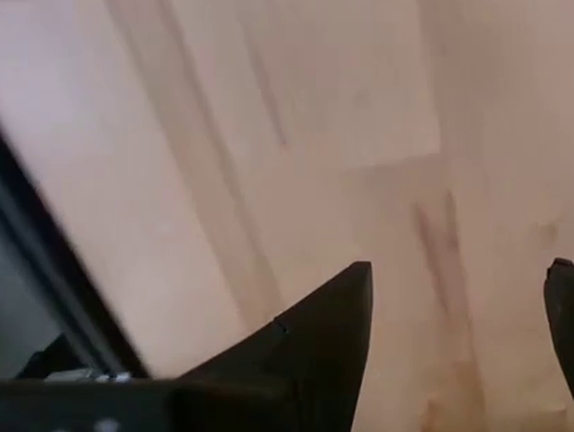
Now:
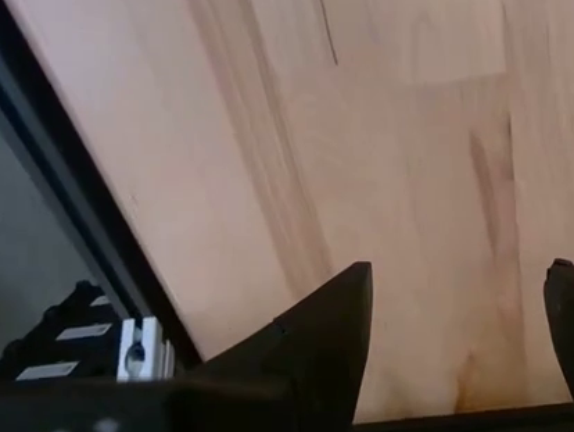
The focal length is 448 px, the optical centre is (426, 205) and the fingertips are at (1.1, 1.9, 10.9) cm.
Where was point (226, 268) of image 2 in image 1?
[189, 323]
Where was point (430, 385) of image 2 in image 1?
out of view
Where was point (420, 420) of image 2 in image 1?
out of view
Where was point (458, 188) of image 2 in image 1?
[406, 256]
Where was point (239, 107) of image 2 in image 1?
[198, 185]
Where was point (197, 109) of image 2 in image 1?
[158, 186]
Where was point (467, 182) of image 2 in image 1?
[415, 250]
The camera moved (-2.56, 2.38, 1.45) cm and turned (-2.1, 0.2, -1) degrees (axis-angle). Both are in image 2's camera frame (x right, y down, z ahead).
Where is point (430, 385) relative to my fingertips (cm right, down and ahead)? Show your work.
In image 1: out of view, so can't triangulate
Depth by eye: about 27.1 cm
Right of the camera = (x - centre x) * depth / focal length = (430 - 426) * 27.1 / 448 = 0.2 cm
Down from the camera = (y - centre y) * depth / focal length = (385 - 205) * 27.1 / 448 = 10.9 cm
From the fingertips = (right, down, depth) - fingertips = (0.2, 10.9, 27.1) - (1.1, 1.9, 10.9) = (-0.9, 9.0, 16.2) cm
Between the fingers? no
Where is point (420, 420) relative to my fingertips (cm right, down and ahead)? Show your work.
In image 1: out of view, so can't triangulate
Depth by eye: about 28.5 cm
Right of the camera = (x - centre x) * depth / focal length = (420 - 426) * 28.5 / 448 = -0.4 cm
Down from the camera = (y - centre y) * depth / focal length = (420 - 205) * 28.5 / 448 = 13.7 cm
From the fingertips = (right, down, depth) - fingertips = (-0.4, 13.7, 28.5) - (1.1, 1.9, 10.9) = (-1.5, 11.8, 17.6) cm
Between the fingers? no
